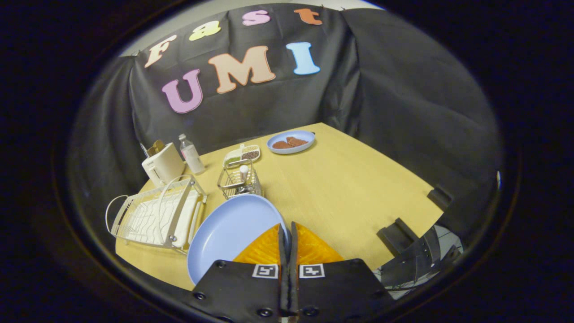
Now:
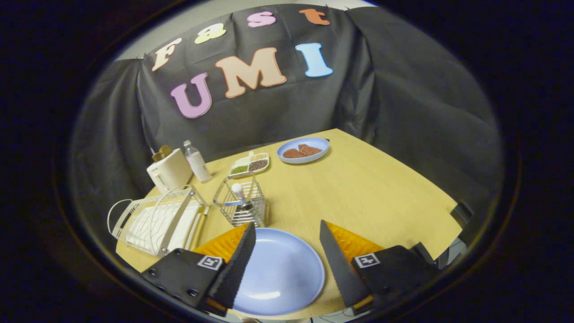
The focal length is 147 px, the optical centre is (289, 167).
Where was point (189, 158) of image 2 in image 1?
[184, 151]
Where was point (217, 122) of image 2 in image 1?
[207, 116]
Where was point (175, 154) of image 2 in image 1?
[168, 148]
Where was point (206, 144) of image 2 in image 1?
[196, 138]
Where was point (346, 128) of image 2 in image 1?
[330, 122]
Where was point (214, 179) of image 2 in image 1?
[207, 171]
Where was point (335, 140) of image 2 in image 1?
[320, 133]
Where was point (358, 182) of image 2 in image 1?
[341, 169]
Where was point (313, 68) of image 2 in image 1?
[301, 66]
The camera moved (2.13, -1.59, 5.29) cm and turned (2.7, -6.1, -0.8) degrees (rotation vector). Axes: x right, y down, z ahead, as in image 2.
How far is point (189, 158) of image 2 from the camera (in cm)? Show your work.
Match in image 1: (184, 151)
Lens distortion: too large to triangulate
Depth by eye ≈ 49.5 cm
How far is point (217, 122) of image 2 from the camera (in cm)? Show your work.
Match in image 1: (207, 116)
Lens distortion: too large to triangulate
Depth by eye ≈ 81.7 cm
